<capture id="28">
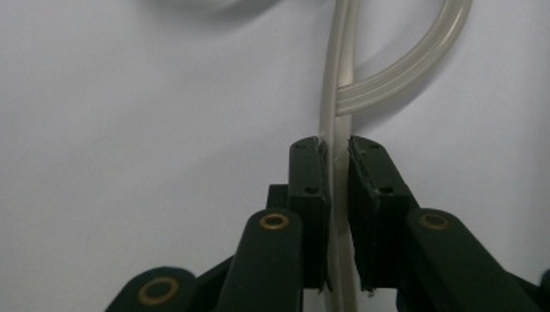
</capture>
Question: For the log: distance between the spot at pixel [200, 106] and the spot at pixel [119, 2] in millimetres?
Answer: 58 millimeters

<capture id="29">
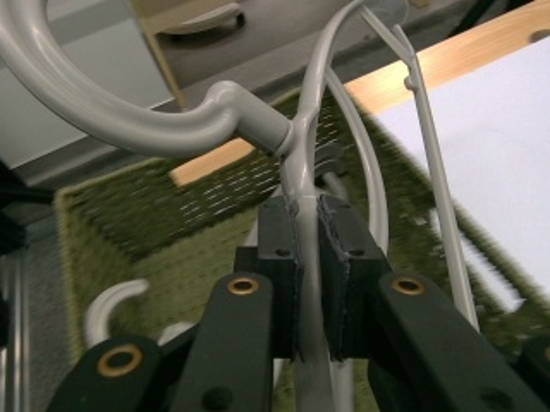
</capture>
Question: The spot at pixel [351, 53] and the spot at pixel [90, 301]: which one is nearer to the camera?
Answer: the spot at pixel [90, 301]

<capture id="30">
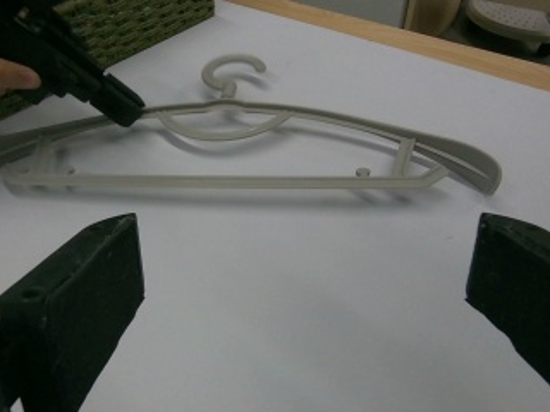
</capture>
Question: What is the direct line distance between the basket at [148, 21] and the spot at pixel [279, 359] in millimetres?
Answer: 414 millimeters

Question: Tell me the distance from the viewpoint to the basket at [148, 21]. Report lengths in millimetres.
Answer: 439 millimeters

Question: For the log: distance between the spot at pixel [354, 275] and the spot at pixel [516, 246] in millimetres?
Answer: 153 millimeters

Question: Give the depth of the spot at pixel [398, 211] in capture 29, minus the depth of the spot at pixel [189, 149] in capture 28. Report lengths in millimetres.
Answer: 195 millimeters

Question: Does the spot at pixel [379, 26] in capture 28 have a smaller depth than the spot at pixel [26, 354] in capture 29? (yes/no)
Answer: yes

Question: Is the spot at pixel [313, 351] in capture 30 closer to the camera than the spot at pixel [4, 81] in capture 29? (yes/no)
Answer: yes

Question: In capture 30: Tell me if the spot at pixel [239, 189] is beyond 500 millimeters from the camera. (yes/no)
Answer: no

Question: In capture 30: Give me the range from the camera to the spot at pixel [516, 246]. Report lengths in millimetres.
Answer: 82 millimeters

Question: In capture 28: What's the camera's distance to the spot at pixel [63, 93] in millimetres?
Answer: 133 millimeters

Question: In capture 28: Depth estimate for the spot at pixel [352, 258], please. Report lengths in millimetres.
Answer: 94 millimeters

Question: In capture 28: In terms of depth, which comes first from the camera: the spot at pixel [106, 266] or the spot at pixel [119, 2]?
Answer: the spot at pixel [106, 266]

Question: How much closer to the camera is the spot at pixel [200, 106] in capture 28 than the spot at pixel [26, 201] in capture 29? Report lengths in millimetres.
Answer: 1020 millimeters

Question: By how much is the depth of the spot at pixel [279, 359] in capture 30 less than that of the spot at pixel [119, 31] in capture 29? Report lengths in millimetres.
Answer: 987 millimeters

